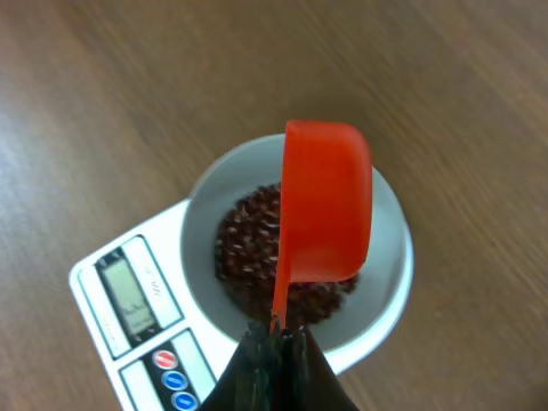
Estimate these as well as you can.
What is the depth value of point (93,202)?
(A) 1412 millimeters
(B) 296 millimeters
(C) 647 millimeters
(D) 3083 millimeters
B
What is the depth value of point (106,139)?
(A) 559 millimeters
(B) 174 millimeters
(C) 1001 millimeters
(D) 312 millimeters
D
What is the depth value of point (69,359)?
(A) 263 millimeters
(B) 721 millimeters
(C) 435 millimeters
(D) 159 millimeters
A
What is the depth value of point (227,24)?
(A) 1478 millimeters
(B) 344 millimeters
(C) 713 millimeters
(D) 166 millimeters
B
